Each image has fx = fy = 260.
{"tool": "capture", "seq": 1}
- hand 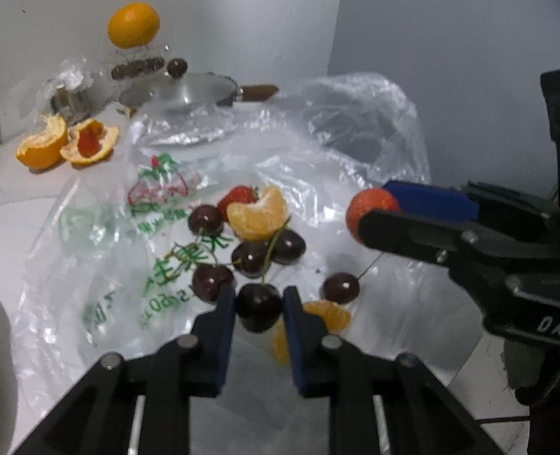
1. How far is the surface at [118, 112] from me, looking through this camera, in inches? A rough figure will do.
About 15 inches.
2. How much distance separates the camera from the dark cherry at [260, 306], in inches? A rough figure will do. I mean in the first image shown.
The dark cherry at [260, 306] sits about 4 inches away.
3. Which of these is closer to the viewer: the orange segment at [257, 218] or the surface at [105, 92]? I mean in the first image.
The orange segment at [257, 218] is the nearer one.
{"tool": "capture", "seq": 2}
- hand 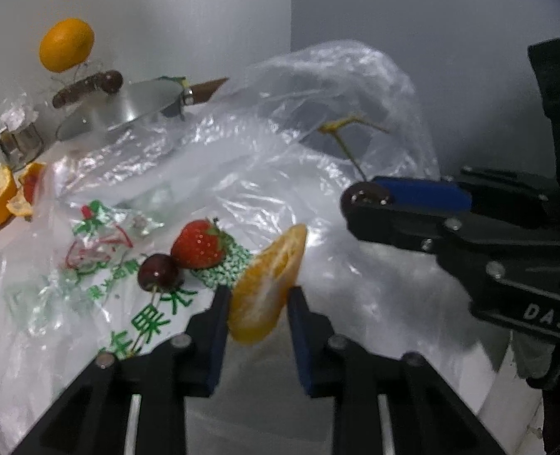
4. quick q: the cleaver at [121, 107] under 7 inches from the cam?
no
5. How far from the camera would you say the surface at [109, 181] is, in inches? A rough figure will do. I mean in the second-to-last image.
Approximately 6 inches.
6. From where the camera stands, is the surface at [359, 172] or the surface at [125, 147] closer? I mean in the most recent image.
The surface at [125, 147] sits closer.
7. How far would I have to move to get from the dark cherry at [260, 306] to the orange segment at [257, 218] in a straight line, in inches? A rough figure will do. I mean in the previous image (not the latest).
Around 4 inches, point to point.
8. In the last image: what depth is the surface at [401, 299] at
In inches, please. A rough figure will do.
The depth is 6 inches.
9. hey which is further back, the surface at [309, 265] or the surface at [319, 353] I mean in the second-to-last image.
The surface at [309, 265] sits farther back.
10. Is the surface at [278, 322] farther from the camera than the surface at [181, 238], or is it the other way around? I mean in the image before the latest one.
That's the surface at [181, 238].
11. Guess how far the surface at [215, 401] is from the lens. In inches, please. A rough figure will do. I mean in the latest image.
Roughly 4 inches from the viewpoint.
